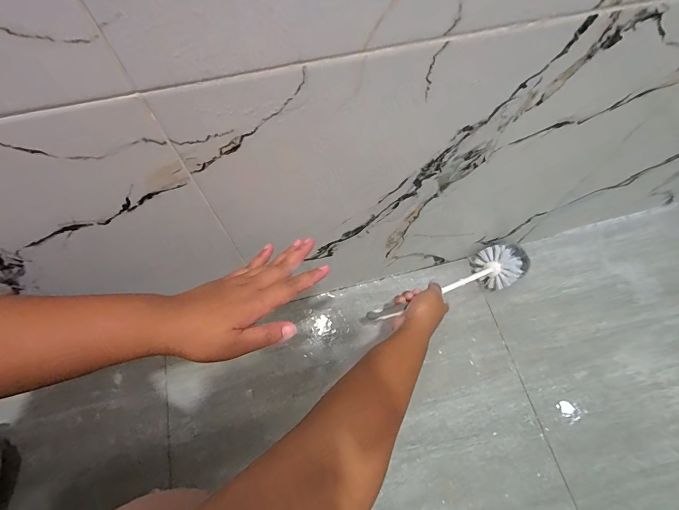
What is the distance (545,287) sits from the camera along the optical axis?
67.5 cm

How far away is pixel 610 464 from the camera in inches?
22.05

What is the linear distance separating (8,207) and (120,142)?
0.122 metres

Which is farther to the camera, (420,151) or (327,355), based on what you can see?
(327,355)

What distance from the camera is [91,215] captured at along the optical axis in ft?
1.055

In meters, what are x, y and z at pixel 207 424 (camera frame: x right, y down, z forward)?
(-0.220, 0.281, 0.585)

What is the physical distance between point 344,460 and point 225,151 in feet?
0.880

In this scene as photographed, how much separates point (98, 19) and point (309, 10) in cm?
11.6

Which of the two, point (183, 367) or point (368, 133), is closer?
point (368, 133)

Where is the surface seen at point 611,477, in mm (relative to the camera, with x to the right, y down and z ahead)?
(428, 349, 552)

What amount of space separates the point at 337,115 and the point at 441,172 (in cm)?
16.6

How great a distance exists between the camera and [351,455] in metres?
0.282

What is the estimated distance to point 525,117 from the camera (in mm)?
354

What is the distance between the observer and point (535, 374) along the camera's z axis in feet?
2.010

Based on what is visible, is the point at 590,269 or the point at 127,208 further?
the point at 590,269

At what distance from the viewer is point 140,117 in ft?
0.810

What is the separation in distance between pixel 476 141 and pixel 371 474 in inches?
13.00

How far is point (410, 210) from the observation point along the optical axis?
0.464 m

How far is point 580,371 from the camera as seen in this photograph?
0.618 m

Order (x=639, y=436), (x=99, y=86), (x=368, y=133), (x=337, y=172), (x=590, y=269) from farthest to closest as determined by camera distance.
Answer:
(x=590, y=269) → (x=639, y=436) → (x=337, y=172) → (x=368, y=133) → (x=99, y=86)

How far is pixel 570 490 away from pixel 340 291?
0.476m

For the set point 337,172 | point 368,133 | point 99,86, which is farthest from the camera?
point 337,172

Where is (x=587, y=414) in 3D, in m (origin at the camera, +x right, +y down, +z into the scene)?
(0.416, 0.267, 0.590)
